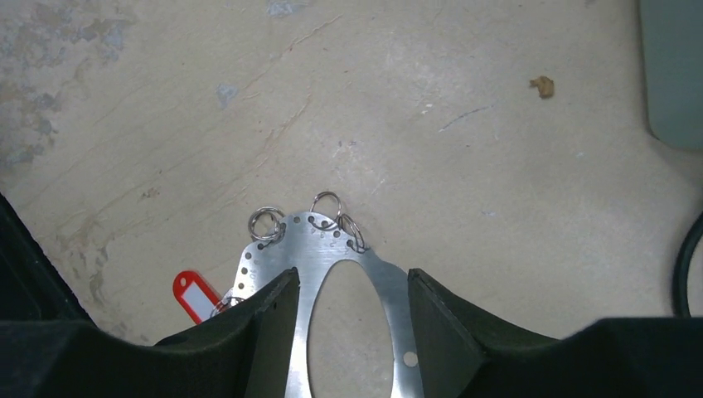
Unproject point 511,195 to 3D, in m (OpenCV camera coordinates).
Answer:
(0.087, -0.004, 0.203)

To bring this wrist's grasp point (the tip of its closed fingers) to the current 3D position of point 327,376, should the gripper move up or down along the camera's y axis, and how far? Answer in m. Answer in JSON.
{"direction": "down", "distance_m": 0.067}

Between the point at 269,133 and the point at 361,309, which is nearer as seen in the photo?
the point at 361,309

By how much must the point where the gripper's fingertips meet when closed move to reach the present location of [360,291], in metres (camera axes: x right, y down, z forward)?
(0.004, 0.017, 0.068)

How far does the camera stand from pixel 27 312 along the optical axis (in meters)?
0.249

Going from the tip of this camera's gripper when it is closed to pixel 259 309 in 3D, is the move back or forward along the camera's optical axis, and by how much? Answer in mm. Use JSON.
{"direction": "back", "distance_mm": 47}

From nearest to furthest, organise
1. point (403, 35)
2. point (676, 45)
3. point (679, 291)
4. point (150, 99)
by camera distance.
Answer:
point (676, 45) → point (679, 291) → point (403, 35) → point (150, 99)

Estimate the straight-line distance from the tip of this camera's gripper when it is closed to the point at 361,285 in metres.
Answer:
0.070

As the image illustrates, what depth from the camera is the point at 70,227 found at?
26.2 centimetres

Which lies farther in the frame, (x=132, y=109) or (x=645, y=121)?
(x=132, y=109)

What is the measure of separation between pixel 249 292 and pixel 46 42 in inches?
10.52

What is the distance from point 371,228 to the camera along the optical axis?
217 mm

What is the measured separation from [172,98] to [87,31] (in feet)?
0.337

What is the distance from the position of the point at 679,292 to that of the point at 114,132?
14.33 inches

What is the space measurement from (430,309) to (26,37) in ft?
1.265

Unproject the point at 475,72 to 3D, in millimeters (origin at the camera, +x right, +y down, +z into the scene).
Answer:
(70, -78, 214)

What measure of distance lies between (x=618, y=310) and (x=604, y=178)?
0.070 m

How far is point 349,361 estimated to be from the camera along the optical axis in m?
0.211

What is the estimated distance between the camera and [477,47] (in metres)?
0.216

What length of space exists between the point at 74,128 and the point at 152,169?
0.267ft

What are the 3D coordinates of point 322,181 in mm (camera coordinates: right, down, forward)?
(-22, -14, 226)

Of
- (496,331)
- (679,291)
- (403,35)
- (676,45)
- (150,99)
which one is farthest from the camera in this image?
(150,99)

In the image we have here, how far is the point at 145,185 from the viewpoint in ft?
0.829

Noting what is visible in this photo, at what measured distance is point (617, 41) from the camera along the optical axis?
7.87 inches

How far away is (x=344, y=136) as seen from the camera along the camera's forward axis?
0.227 metres

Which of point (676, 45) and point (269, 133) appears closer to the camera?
point (676, 45)

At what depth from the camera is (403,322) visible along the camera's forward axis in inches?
8.15
